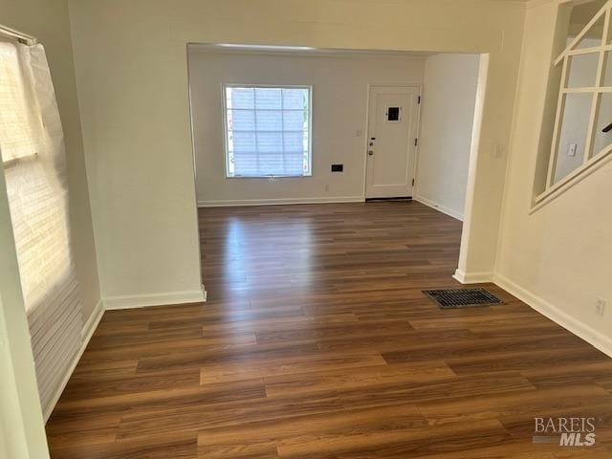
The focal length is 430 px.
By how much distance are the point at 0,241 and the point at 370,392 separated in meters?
2.27

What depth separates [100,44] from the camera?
3.11 metres

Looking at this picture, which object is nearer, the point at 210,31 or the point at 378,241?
the point at 210,31

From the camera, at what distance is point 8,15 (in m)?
2.05

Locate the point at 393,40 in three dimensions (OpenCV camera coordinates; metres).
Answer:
(0.72, -1.56, 3.52)

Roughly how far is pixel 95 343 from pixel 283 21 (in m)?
2.77

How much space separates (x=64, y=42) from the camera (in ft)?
9.49

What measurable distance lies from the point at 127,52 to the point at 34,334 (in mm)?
2134

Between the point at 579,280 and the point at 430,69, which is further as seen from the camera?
the point at 430,69

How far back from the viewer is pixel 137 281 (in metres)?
3.60

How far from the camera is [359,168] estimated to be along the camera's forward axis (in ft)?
26.3

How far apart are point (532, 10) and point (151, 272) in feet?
12.7

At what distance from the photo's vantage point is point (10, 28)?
1.99 m

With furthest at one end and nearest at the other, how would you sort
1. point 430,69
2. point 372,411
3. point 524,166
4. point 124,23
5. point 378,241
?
point 430,69 → point 378,241 → point 524,166 → point 124,23 → point 372,411

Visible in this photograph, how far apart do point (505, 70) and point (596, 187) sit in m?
1.36

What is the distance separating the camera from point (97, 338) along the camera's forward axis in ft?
10.2

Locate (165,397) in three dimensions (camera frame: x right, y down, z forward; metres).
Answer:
(-0.80, 0.96, 2.45)

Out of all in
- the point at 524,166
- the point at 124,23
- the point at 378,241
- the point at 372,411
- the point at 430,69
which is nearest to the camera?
the point at 372,411

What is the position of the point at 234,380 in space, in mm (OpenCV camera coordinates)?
(-437, 923, 2621)

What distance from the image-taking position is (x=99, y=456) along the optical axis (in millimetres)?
2023

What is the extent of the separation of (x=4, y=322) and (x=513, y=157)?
161 inches

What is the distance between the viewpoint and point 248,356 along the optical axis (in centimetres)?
288

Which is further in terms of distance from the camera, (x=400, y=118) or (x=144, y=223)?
(x=400, y=118)
